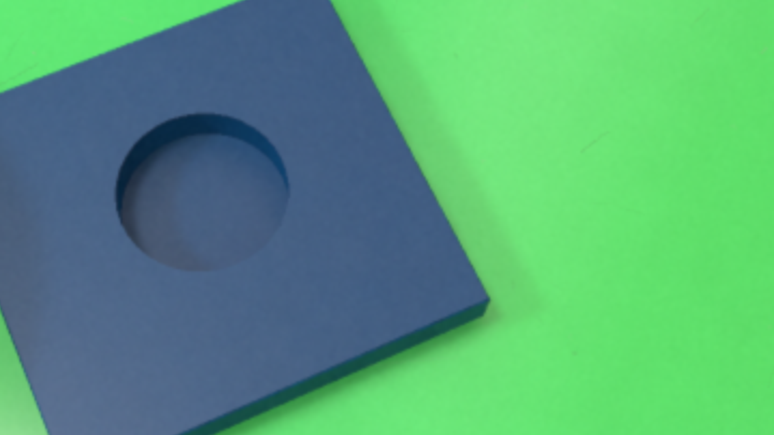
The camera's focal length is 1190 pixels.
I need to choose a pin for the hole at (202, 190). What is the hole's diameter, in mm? 40 mm
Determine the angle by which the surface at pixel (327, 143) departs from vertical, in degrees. 90°
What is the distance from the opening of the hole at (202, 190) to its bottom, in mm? 11 mm
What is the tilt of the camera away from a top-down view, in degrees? 24°
